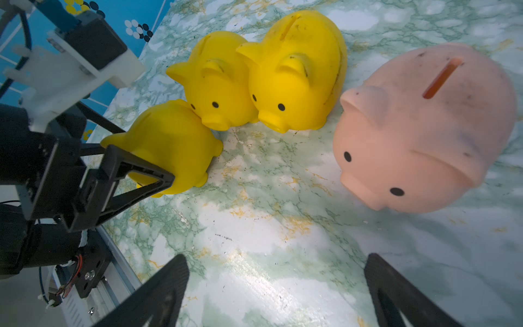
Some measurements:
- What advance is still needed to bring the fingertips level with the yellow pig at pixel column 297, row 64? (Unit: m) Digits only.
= 0.105
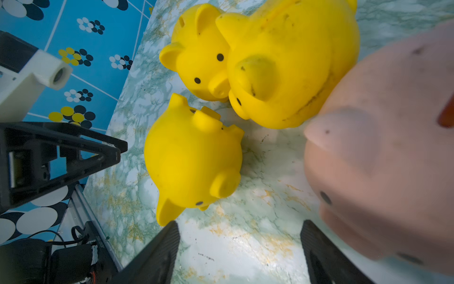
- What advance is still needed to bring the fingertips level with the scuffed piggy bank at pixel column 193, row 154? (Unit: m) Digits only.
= 0.055
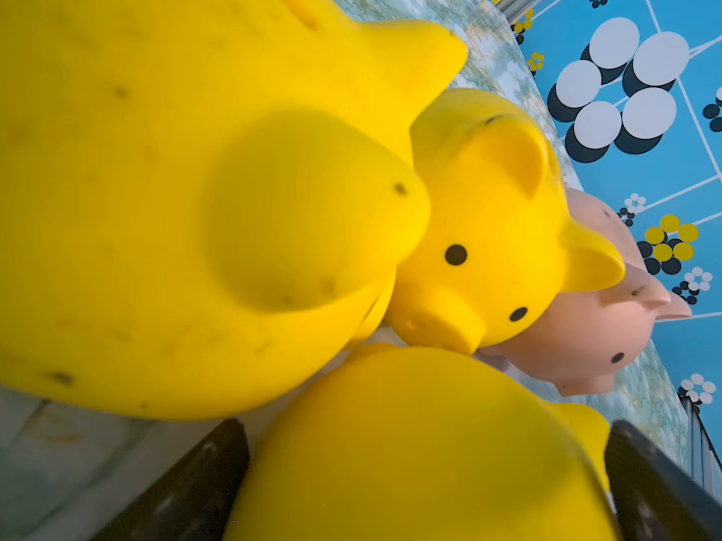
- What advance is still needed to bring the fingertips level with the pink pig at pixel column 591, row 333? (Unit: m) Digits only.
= 0.089
